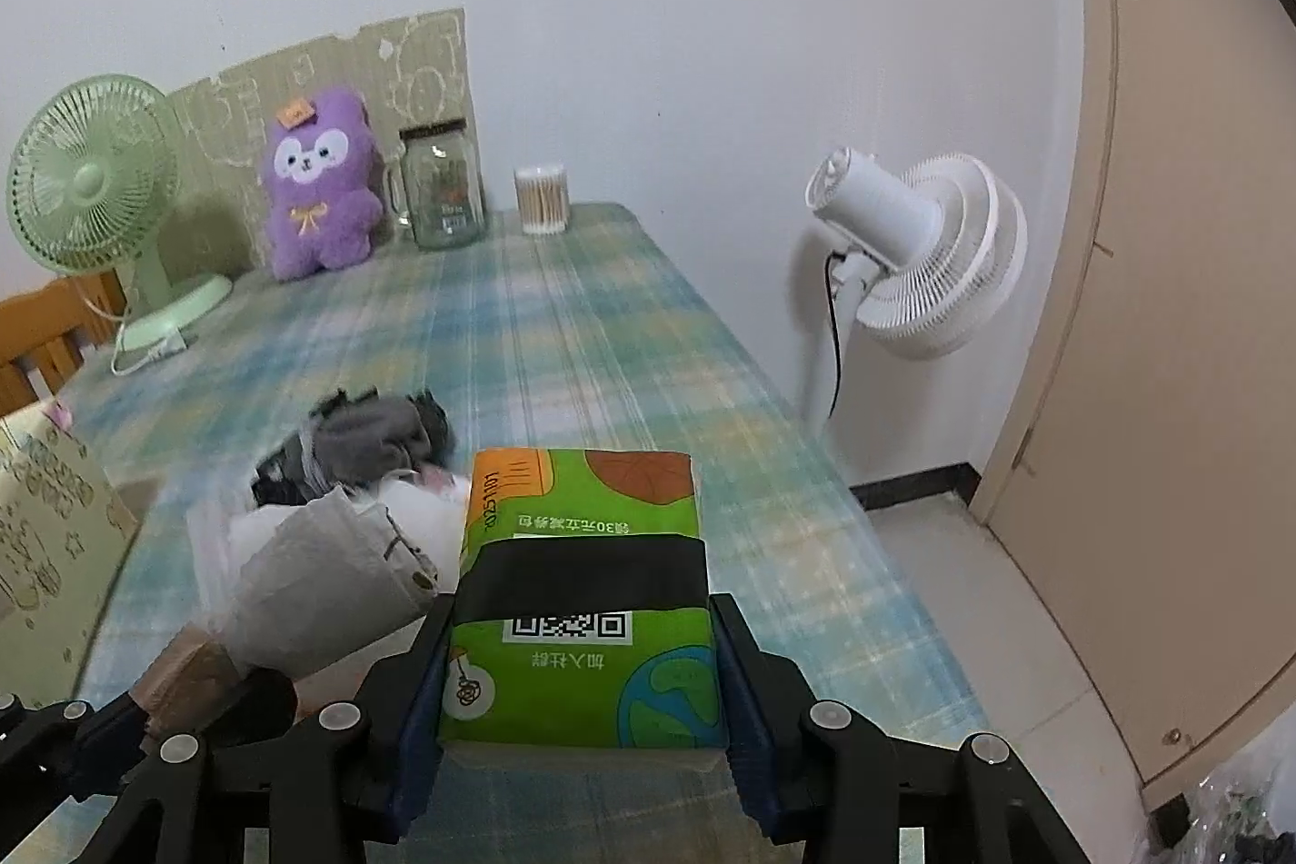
Operator: In Hebrew reading order, which of the white fan located at column 933, row 257 or the purple plush located at column 317, row 163 would be read last?
Robot: the purple plush
Operator: Which way, left or right, should the robot turn its wrist to bring the purple plush located at column 317, row 163 to the middle of the picture?
Robot: left
Operator: Hauling the white fan located at column 933, row 257 over to the green tissue pack located at column 625, row 675, which side of the white fan located at column 933, row 257 is the leading side, left or right?
Robot: left
Operator: Plotting raw top-origin pixel (x, y) centers on a standard y-up chart, which point sits nearer the chart's bottom, the green tissue pack located at column 625, row 675 or the white fan located at column 933, row 257?
Robot: the white fan
